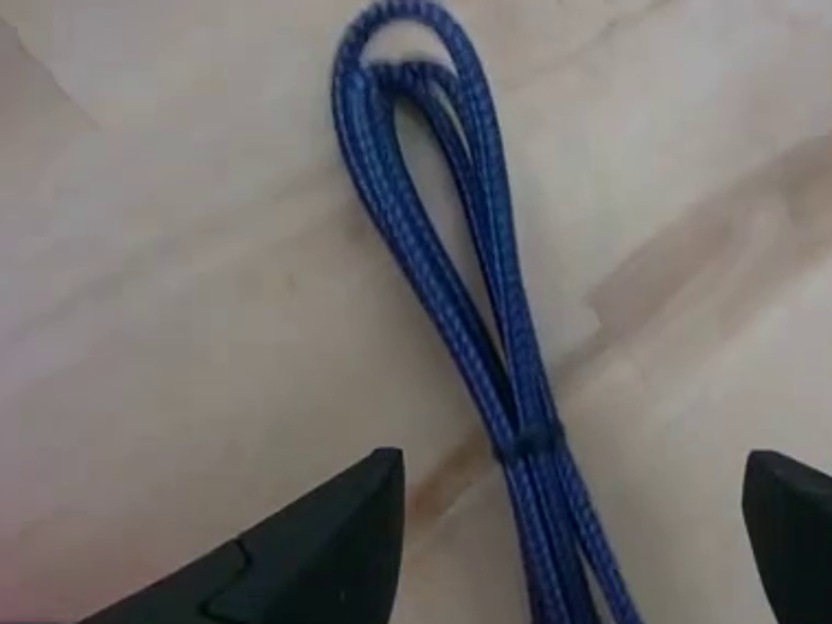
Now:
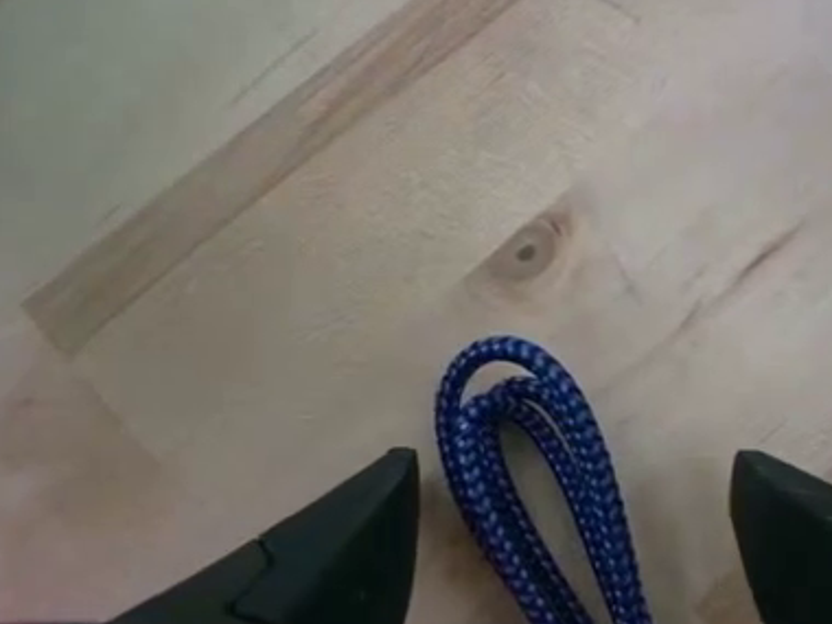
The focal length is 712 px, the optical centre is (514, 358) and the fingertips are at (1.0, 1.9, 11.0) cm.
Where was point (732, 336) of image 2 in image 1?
[646, 53]
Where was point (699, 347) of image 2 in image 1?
[614, 57]
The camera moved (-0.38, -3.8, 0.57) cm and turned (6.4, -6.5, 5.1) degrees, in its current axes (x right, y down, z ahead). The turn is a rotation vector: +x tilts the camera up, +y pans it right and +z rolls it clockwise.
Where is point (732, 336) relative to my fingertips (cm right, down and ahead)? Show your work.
Same point in image 1: (646, 53)
Lens distortion: small
Without the rotation = (646, 53) rotated by (-6.4, 6.5, -5.1) degrees = (700, 123)
Parallax in y = 123 - 336 = -213 px
Pixels from centre = 123 - 358 = -235 px
Depth = (focal length * move down - pixels from centre * move ahead) / parallax = (712 * (-3.8) - (-235) * 0.57) / (-213) = (-2705.6 - (-133.95)) / (-213) = -2571.65 / (-213) = 12.1 cm
Right of the camera = (x - centre x) * depth / focal length = (732 - 514) * 12.1 / 712 = 3.7 cm
Down from the camera = (y - centre y) * depth / focal length = (336 - 358) * 12.1 / 712 = -0.4 cm
Offset = (right, down, depth) - fingertips = (3.7, -0.4, 12.1) - (1.0, 1.9, 11.0) = (2.7, -2.3, 1.1) cm
If I closed now, would that point be between the fingertips? no
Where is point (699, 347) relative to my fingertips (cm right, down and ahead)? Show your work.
Same point in image 1: (614, 57)
Lens distortion: small
Without the rotation = (614, 57) rotated by (-6.4, 6.5, -5.1) degrees = (669, 131)
Parallax in y = 131 - 347 = -216 px
Pixels from centre = 131 - 358 = -227 px
Depth = (focal length * move down - pixels from centre * move ahead) / parallax = (712 * (-3.8) - (-227) * 0.57) / (-216) = (-2705.6 - (-129.39)) / (-216) = -2576.21 / (-216) = 11.9 cm
Right of the camera = (x - centre x) * depth / focal length = (699 - 514) * 11.9 / 712 = 3.1 cm
Down from the camera = (y - centre y) * depth / focal length = (347 - 358) * 11.9 / 712 = -0.2 cm
Offset = (right, down, depth) - fingertips = (3.1, -0.2, 11.9) - (1.0, 1.9, 11.0) = (2.1, -2.1, 0.9) cm
If I closed now, would that point be between the fingertips? no
